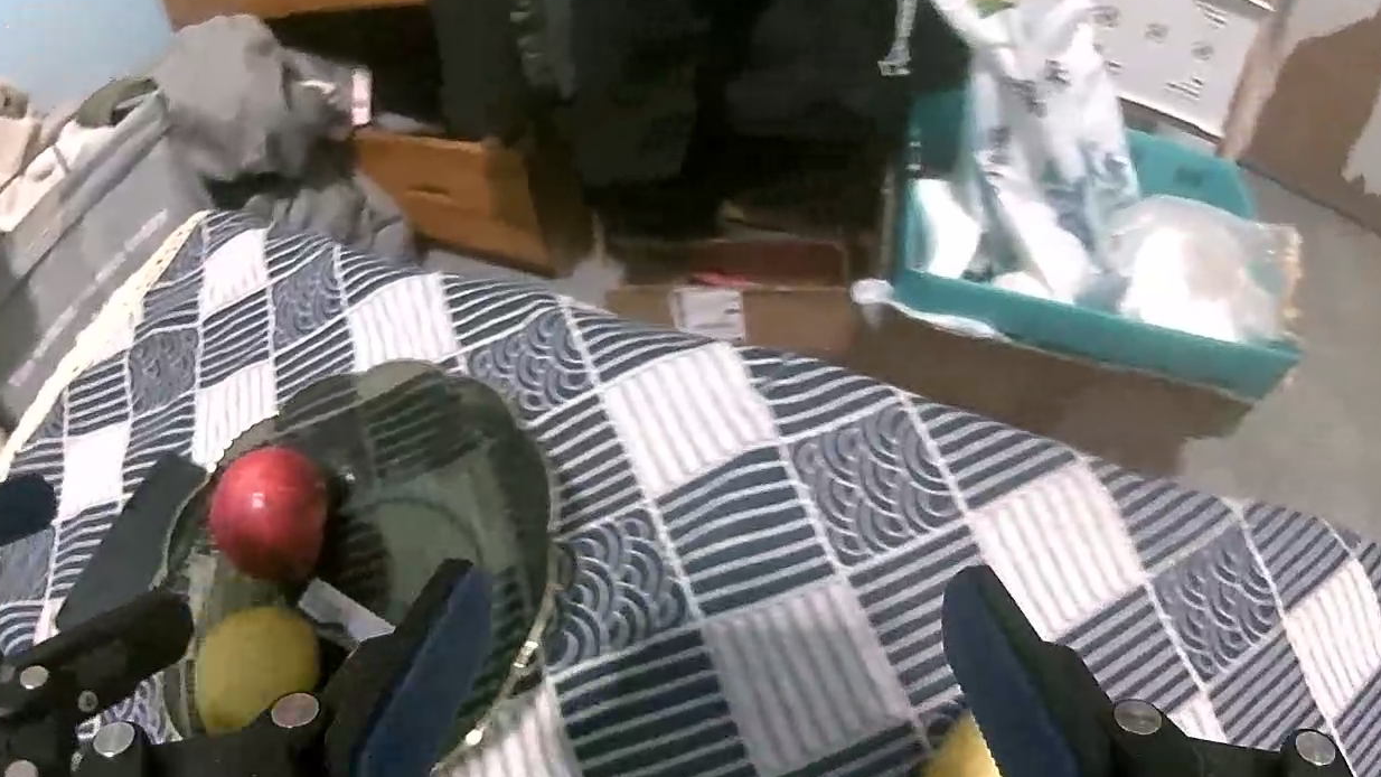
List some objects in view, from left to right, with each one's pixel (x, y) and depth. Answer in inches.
- green fruit: [254, 657]; 9.6 in
- red apple: [269, 507]; 11.5 in
- dark glass bowl: [425, 466]; 14.6 in
- wooden drawer: [495, 202]; 34.3 in
- cardboard box: [782, 291]; 28.8 in
- teal plastic bin: [1164, 166]; 22.4 in
- white plastic bag: [1192, 267]; 17.8 in

